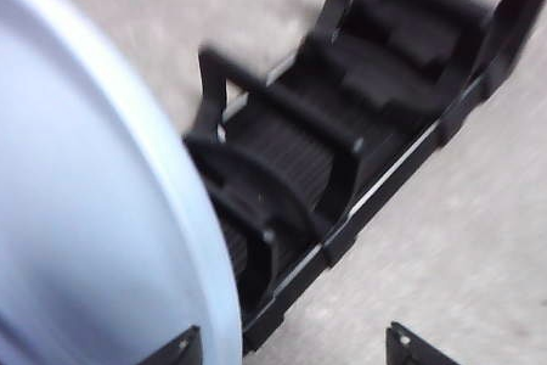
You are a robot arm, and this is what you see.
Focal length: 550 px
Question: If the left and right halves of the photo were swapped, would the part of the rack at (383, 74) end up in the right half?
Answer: no

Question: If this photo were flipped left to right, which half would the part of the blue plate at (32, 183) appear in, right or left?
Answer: right

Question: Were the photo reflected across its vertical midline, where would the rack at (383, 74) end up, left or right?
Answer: left

